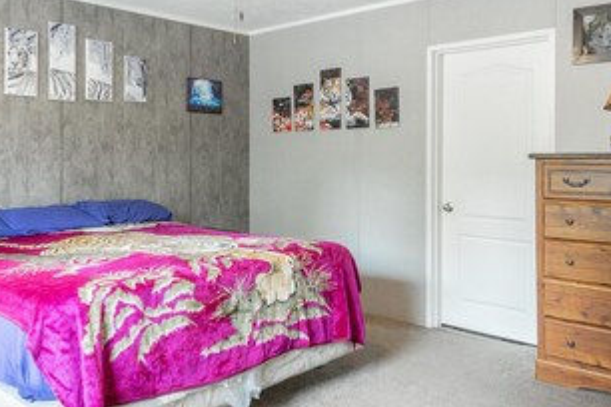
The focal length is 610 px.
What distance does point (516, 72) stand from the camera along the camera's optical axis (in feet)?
14.0

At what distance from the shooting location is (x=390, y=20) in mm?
4661

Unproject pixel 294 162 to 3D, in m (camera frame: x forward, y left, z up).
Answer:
(5.34, 0.12, 0.36)

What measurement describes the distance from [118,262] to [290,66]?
3097 mm

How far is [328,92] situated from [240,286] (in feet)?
8.71

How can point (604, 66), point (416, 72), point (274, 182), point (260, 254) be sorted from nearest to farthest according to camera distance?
point (260, 254) < point (604, 66) < point (416, 72) < point (274, 182)

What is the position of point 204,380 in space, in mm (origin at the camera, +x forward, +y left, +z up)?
(2596, 438, -745)

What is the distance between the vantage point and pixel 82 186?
432 centimetres

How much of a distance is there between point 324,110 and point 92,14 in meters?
2.01

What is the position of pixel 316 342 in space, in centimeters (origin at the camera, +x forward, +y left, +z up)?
(325, -4, -71)

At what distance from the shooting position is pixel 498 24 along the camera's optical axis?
4192 millimetres

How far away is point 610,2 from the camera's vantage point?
3779 millimetres

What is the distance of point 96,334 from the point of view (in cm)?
214

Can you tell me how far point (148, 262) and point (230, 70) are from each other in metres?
3.14

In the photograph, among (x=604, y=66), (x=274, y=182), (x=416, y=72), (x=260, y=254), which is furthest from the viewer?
(x=274, y=182)

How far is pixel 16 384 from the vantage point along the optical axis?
7.04 ft

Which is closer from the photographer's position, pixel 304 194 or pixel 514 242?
pixel 514 242

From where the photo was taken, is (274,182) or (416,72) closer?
(416,72)

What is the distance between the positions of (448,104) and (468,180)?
22.1 inches

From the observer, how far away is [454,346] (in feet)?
14.0

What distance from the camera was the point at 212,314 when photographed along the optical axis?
264cm

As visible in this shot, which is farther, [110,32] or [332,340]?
[110,32]

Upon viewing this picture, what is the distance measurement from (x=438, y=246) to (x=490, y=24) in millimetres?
1588
